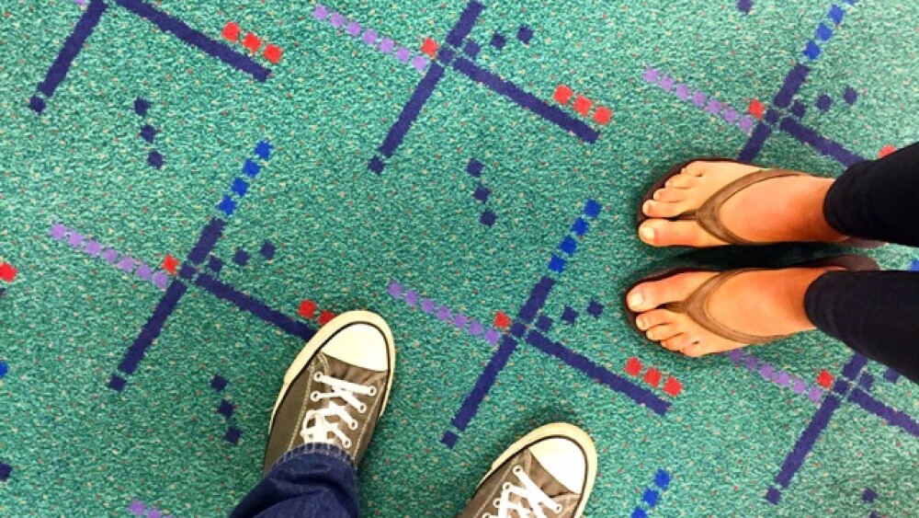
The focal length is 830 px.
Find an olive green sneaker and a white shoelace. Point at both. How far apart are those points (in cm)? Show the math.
Olive green sneaker: at (335, 388), depth ≈ 79.9 cm
White shoelace: at (334, 409), depth ≈ 79.6 cm
Gap across the image ≈ 2.0 cm
Depth gap = 79.9 - 79.6 = 0.3 cm
Total distance = √(gap across the image² + depth gap²) = √(2.0² + 0.3²) = 2.0 cm
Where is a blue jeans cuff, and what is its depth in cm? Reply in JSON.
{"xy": [315, 451], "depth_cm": 77.8}
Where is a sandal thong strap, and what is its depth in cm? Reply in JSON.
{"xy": [706, 317], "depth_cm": 76.0}
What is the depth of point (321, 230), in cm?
78.6
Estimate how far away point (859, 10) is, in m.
0.800
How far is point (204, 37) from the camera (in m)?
0.776
